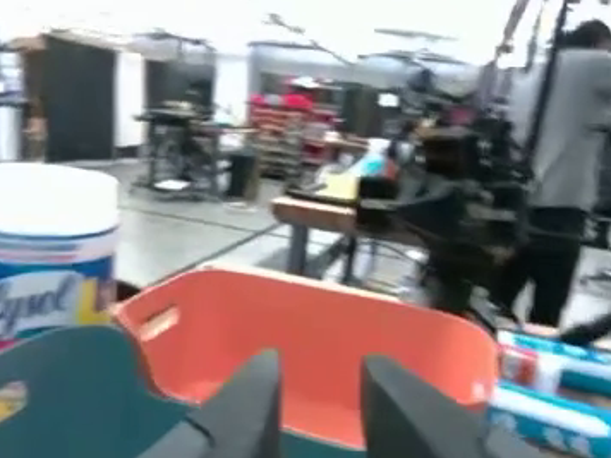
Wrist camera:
[request] Find the depth of the teal bin seen at (4,434). Measure in inches. Leave out the unit.
[reply] 13.1
[request] How far left/right must the TCP travel to sit in line with the teal bin seen at (4,434), in inches? Leave out the unit. Positive means right.
[reply] -7.0
[request] How much higher or lower than the tool line is the teal bin seen at (4,434), as seen by the wrist camera, in inches? Leave out the unit. Count up as positive.
[reply] -5.6
